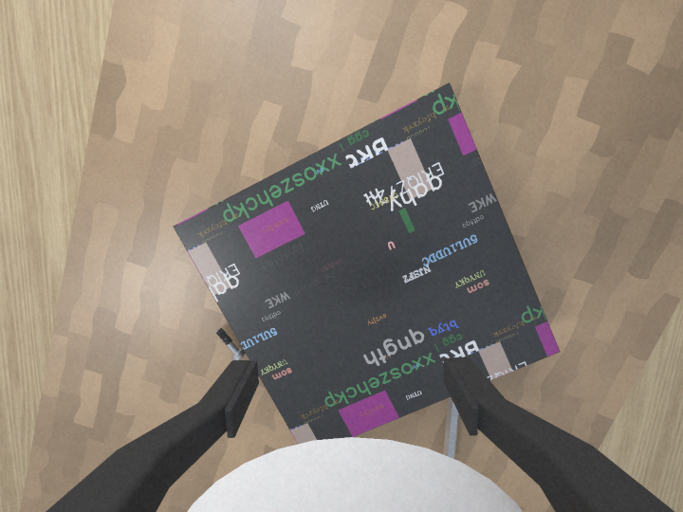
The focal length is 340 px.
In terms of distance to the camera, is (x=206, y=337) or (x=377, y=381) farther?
(x=206, y=337)

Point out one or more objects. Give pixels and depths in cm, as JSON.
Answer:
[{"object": "box", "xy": [371, 273], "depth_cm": 19.0}, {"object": "bolt", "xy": [230, 344], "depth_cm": 23.5}]

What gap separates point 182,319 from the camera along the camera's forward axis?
24.1 cm

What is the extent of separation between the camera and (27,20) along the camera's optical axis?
21.1cm

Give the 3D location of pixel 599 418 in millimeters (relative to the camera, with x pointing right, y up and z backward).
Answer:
(187, -118, -244)

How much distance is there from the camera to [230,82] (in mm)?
212

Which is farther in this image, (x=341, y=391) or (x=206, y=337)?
(x=206, y=337)

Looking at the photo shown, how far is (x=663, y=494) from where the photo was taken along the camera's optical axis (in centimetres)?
25.6

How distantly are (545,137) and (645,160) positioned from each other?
6.4cm

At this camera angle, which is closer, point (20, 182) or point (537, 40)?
point (537, 40)

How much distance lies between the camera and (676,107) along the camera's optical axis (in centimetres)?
20.6

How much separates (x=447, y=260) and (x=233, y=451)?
0.714 feet

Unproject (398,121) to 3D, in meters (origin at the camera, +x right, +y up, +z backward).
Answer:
(0.030, 0.070, -0.175)

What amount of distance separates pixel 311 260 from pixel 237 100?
0.115 m

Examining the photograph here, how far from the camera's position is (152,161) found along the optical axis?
0.728 ft

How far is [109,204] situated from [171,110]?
0.251 feet

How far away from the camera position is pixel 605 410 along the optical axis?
0.243 m

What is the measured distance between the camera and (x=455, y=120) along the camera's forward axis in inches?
6.84
